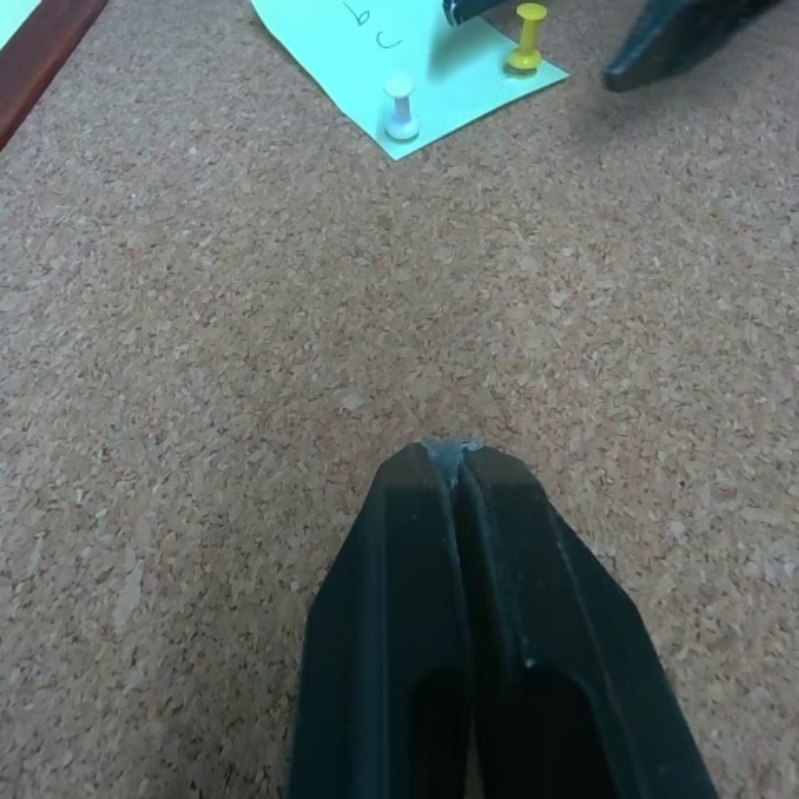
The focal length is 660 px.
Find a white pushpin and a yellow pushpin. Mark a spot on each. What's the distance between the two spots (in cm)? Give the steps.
White pushpin: pixel (402, 126), depth ≈ 14.7 cm
Yellow pushpin: pixel (525, 59), depth ≈ 15.5 cm
Difference in the image plane ≈ 3.5 cm
Depth difference = 15.5 − 14.7 = 0.8 cm
Distance = √(difference in the image plane² + depth difference²) = √(3.5² + 0.8²) = 3.6 cm
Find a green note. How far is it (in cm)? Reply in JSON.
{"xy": [353, 42], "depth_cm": 17.0}
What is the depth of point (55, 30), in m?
0.180
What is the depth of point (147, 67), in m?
0.169
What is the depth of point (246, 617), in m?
0.094
